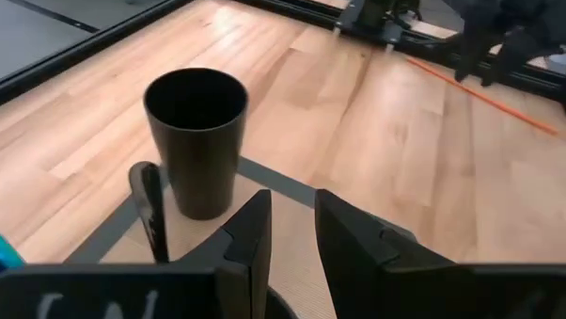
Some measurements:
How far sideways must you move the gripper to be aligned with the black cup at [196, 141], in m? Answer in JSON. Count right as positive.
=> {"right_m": -0.060}
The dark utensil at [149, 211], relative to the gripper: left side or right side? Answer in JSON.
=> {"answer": "left"}
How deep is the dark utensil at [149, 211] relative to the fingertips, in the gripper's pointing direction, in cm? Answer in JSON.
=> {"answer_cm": 6.9}
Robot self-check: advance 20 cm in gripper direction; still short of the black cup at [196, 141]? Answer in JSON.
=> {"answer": false}
